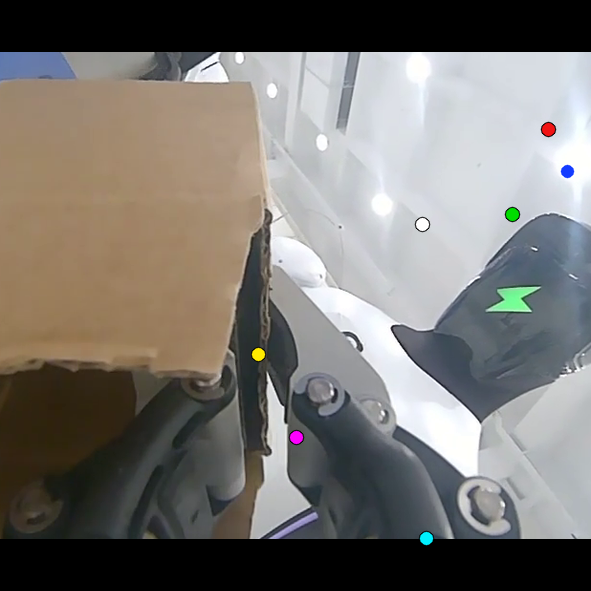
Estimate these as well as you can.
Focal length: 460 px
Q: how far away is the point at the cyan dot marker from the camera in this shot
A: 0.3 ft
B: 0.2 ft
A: B
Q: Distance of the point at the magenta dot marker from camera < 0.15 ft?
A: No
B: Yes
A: A
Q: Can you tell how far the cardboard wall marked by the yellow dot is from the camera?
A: 0.4 ft
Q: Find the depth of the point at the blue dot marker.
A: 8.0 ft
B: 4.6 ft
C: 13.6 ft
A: C
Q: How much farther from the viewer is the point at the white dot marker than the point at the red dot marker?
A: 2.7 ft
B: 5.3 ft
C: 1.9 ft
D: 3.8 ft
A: D
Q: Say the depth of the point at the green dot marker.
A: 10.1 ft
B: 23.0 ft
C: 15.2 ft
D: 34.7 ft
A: C
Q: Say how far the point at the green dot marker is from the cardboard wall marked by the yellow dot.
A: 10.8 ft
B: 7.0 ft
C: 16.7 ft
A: C
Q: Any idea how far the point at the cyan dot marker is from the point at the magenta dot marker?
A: 0.1 ft
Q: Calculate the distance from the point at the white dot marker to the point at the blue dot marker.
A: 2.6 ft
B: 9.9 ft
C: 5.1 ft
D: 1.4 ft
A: C
